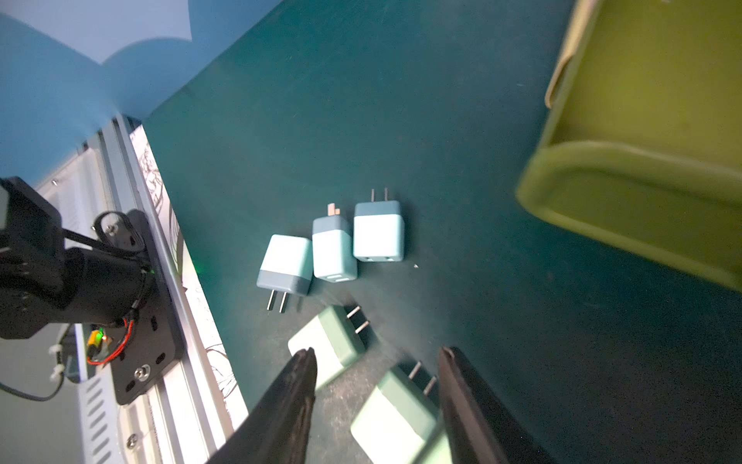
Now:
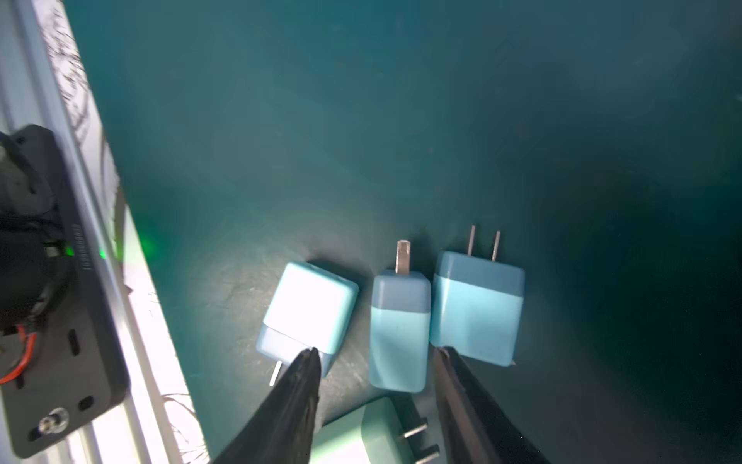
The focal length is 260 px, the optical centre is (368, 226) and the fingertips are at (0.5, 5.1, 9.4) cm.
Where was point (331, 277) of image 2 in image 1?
[296, 236]
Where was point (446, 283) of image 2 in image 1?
[356, 219]
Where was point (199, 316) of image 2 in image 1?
[226, 291]
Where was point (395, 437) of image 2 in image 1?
[339, 317]
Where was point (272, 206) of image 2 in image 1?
[265, 215]
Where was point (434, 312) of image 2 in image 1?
[353, 237]
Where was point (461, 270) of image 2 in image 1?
[364, 210]
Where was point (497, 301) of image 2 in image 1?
[385, 219]
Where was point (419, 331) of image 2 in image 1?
[338, 240]
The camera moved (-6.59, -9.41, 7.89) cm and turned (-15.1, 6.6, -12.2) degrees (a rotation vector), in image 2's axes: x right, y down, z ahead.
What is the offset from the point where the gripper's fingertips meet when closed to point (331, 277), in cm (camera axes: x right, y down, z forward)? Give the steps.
In image 1: (296, 236)
Lens distortion: small
With the camera's turn undone = (296, 236) rotated by (15.1, -6.6, 12.2) degrees = (267, 146)
Shift in y = 146 - 277 = -131 px
Pixels from centre = 146 - 226 = -80 px
Depth = (focal length * move down - pixels from centre * move ahead) / shift = (260 * (-9.41) - (-80) * 7.89) / (-131) = (-2446.6 - (-631.2)) / (-131) = -1815.4 / (-131) = 13.9 cm
Right of the camera ~ -2.0 cm
Down from the camera ~ 2.5 cm
From the fingertips = (right, down, depth) - fingertips = (-2.0, 2.5, 13.9) - (0.5, 5.1, 9.4) = (-2.5, -2.6, 4.5) cm
Between the fingers? no
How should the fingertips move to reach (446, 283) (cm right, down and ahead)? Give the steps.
In image 1: (356, 219)
Lens distortion: small
With the camera's turn undone = (356, 219) rotated by (15.1, -6.6, 12.2) degrees = (334, 142)
Shift in y = 142 - 283 = -141 px
Pixels from centre = 142 - 226 = -84 px
Depth = (focal length * move down - pixels from centre * move ahead) / shift = (260 * (-9.41) - (-84) * 7.89) / (-141) = (-2446.6 - (-662.76)) / (-141) = -1783.84 / (-141) = 12.7 cm
Right of the camera ~ 3.8 cm
Down from the camera ~ 2.6 cm
From the fingertips = (right, down, depth) - fingertips = (3.8, 2.6, 12.7) - (0.5, 5.1, 9.4) = (3.3, -2.5, 3.3) cm
Between the fingers? no
